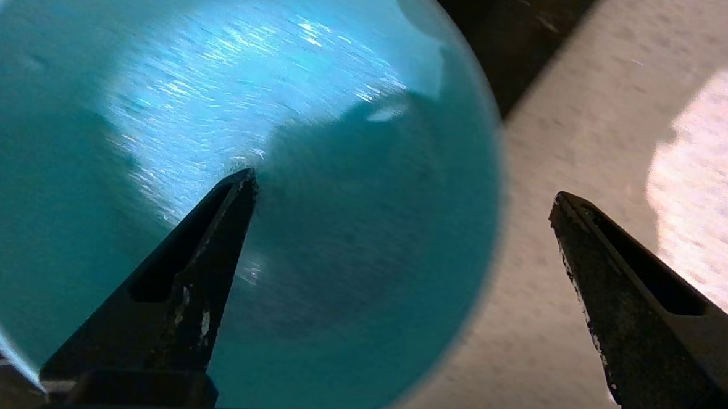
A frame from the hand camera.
Tell me how far into the scene pixel (697, 102) sits, measured from the camera. Measure in millimetres. Format: JSON
Answer:
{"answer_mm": 127}
For this image, determine the depth of pixel (182, 195). Measure in millimetres. Format: JSON
Answer:
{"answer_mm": 139}
Find the depth of pixel (514, 294). Measure in millimetres. Format: JSON
Answer:
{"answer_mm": 150}
Depth estimate for pixel (538, 305), please. Measure in millimetres. Format: JSON
Answer:
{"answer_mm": 149}
Report the depth value at pixel (502, 106). Measure in millimetres. Format: JSON
Answer:
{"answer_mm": 135}
How far back from the lens is pixel (573, 154) in millimetres? Format: JSON
Answer:
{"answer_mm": 133}
Compute the depth of pixel (644, 200) in camera coordinates. Measure in millimetres. Format: JSON
Answer:
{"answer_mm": 133}
Checking: how far is pixel (182, 195) from pixel (697, 102) in millimetres? Format: JSON
Answer:
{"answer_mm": 172}
